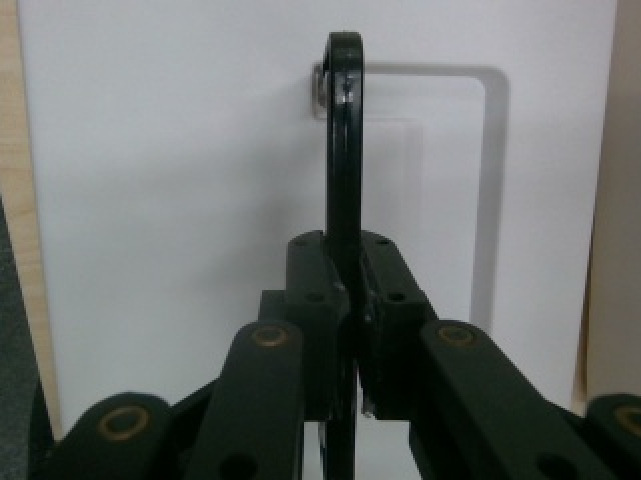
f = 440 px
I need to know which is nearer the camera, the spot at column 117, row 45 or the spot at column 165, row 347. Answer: The spot at column 117, row 45
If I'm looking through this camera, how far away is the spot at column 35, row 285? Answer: 6.6 inches
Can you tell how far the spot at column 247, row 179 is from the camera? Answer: 6.7 inches
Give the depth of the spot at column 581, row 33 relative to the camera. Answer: 6.8 inches
